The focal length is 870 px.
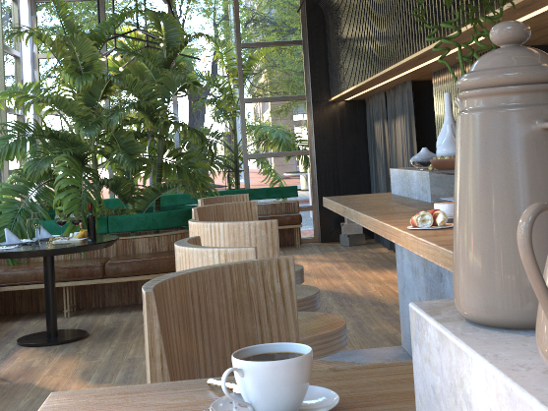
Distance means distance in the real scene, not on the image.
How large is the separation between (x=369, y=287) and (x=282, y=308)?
663 centimetres

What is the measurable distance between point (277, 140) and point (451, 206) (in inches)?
382

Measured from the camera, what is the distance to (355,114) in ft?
41.3

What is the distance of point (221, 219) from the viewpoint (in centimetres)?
414

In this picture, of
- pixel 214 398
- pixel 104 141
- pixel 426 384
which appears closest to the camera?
pixel 426 384

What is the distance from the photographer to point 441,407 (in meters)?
0.70

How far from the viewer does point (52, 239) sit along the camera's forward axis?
7158mm

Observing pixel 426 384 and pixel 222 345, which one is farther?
pixel 222 345

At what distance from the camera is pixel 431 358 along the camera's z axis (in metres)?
0.72

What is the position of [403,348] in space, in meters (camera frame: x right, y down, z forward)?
(0.76, 0.83, 5.22)

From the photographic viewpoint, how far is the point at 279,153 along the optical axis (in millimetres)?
12727

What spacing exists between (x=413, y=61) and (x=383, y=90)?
370 centimetres

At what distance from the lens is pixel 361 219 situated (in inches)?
152

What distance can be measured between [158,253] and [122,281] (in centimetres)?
53

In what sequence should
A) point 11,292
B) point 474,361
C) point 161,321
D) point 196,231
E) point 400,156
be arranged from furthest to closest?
point 400,156 > point 11,292 > point 196,231 > point 161,321 > point 474,361

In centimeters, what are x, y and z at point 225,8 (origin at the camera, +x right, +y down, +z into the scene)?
(-72, -289, 1262)

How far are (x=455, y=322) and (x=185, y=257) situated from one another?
161cm

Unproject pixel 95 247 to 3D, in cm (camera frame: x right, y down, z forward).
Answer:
(-134, 31, 671)

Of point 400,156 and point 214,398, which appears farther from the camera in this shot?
point 400,156

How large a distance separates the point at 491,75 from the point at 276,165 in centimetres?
1216

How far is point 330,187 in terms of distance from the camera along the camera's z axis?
12627mm

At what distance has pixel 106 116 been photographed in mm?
8468
